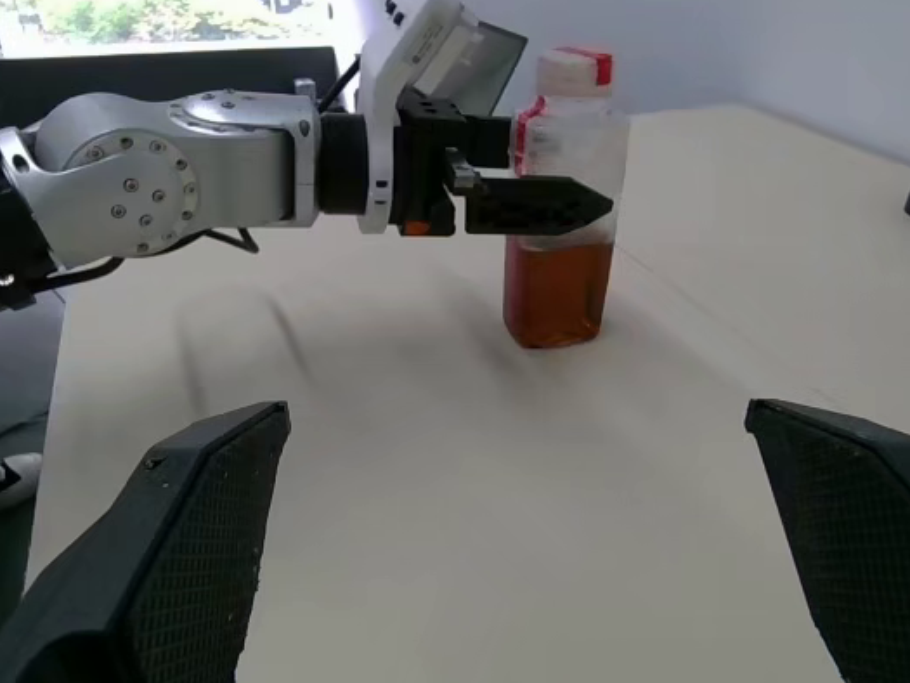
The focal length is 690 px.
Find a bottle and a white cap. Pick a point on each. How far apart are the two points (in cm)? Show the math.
Bottle: at (572, 134), depth ≈ 33.6 cm
White cap: at (569, 71), depth ≈ 32.4 cm
Offset in the image plane ≈ 2.6 cm
Depth offset = 33.6 - 32.4 = 1.2 cm
Straight-line distance = √(offset in the image plane² + depth offset²) = √(2.6² + 1.2²) = 2.9 cm
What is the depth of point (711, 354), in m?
0.40
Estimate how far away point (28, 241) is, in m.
0.28
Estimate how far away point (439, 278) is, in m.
0.48
